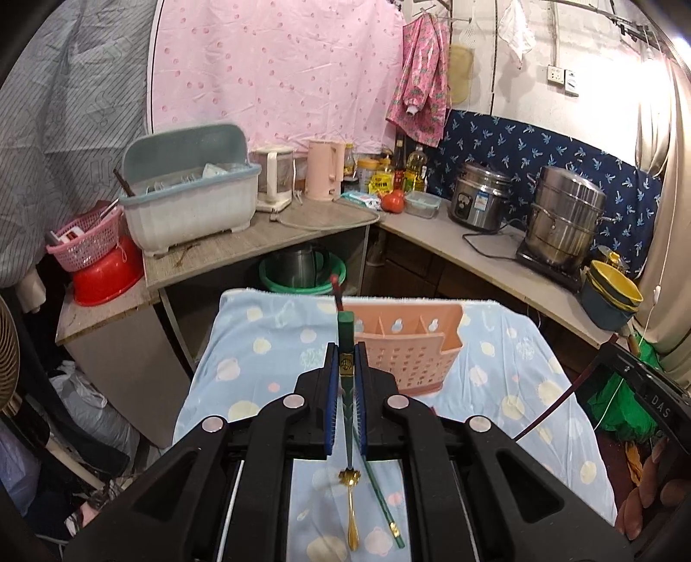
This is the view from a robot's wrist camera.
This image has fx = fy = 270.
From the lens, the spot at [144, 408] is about 63.7 cm away.
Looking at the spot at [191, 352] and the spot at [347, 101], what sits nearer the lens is the spot at [191, 352].
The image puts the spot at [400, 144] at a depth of 117.9 cm.
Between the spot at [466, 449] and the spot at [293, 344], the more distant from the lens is the spot at [293, 344].
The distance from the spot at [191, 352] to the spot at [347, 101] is 120.6 cm.
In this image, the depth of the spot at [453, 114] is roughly 109.3 cm.
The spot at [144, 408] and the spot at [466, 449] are 100.7 cm apart.
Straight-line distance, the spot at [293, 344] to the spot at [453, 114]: 132.3 cm.
